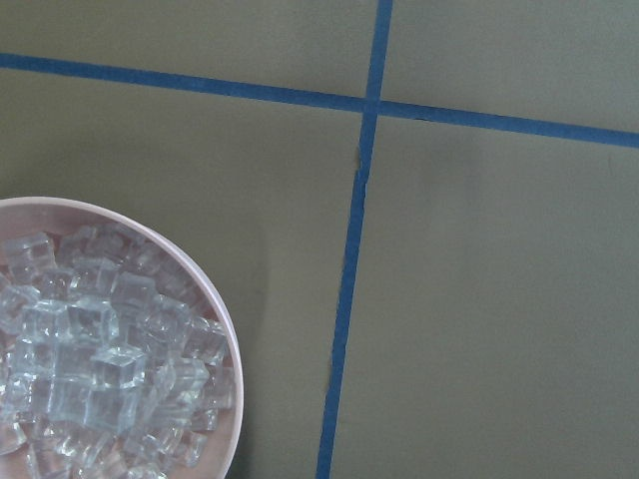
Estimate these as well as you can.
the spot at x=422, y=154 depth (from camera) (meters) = 0.324
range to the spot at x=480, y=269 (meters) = 0.329
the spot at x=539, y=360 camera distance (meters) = 0.334
